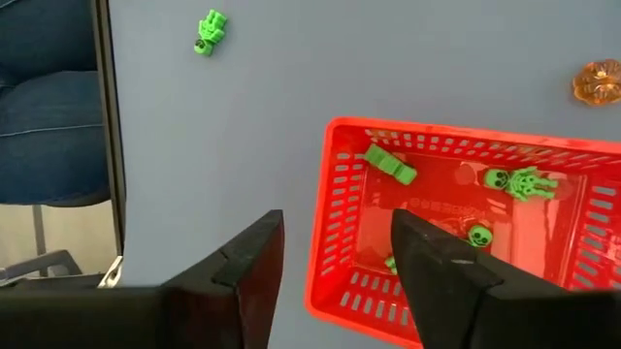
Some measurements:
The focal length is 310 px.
Would shoving the green skeleton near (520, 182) rightward bring it closer to the middle of the picture?
=> no
Swinging the camera left or right would put the green skeleton farther from the centre of view. Which is it?
=> left
